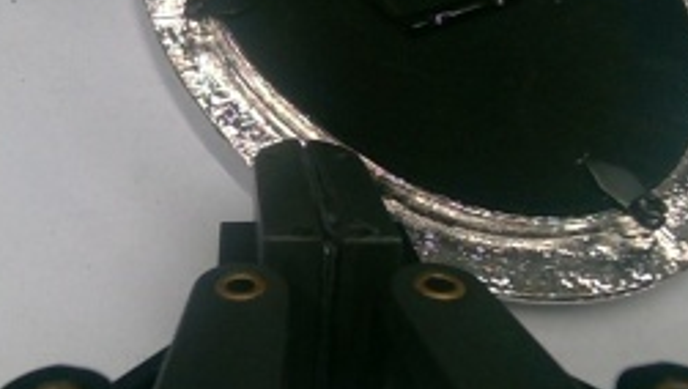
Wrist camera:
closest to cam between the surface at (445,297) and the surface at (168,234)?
surface at (445,297)
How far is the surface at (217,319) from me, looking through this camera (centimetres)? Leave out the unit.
6.1
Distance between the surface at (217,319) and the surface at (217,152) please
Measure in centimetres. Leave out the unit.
6.5
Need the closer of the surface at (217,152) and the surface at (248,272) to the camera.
surface at (248,272)
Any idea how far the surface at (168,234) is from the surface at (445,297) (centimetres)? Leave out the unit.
6.3
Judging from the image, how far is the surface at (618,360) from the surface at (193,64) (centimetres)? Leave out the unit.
9.8
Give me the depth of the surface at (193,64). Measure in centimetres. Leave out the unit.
12.6
